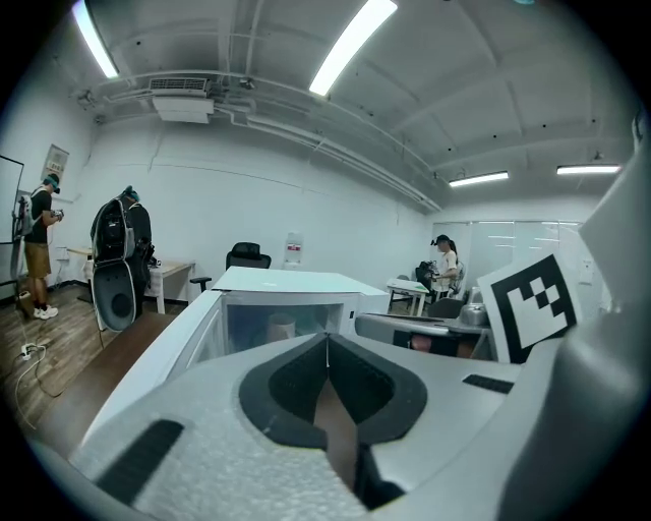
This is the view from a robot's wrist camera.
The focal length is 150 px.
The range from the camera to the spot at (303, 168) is 239 centimetres.
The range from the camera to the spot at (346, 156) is 224 centimetres.
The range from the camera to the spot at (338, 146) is 202 centimetres.
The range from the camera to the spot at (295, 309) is 54 centimetres.
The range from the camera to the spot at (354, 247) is 295 centimetres.
